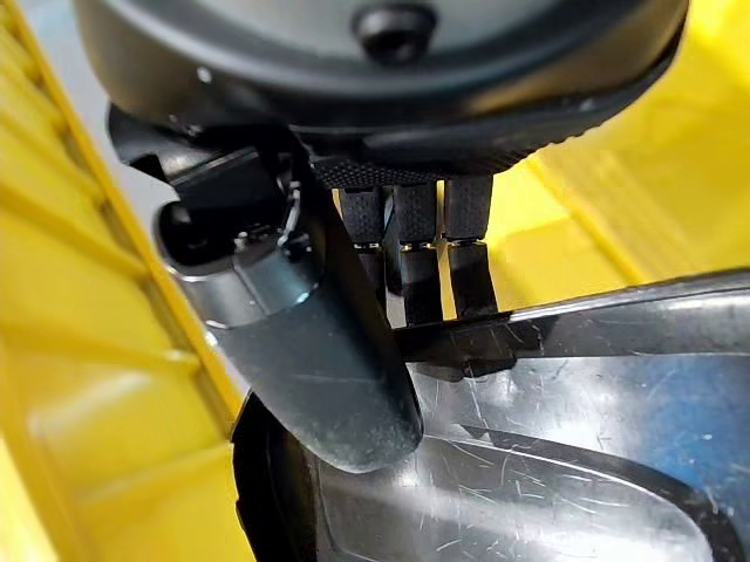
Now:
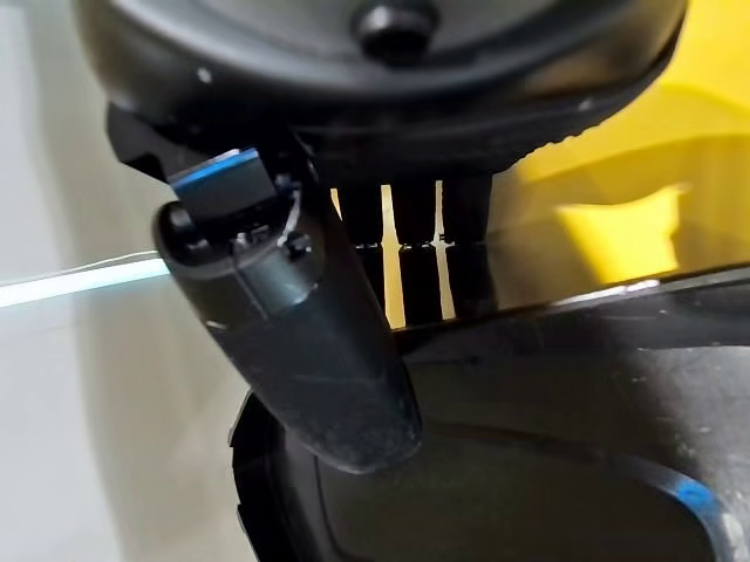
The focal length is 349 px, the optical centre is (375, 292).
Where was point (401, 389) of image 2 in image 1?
on the gripper
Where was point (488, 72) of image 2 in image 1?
on the gripper
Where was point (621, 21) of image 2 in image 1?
on the gripper
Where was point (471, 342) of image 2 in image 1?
on the gripper
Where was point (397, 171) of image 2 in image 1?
on the gripper
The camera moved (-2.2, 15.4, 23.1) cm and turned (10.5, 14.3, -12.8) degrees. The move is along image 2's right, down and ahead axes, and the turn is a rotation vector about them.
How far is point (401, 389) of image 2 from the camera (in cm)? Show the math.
In image 1: it moves with the camera, so can't triangulate
Depth ~ 7.4 cm
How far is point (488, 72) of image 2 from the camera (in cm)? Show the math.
In image 1: it moves with the camera, so can't triangulate
Depth ~ 4.4 cm
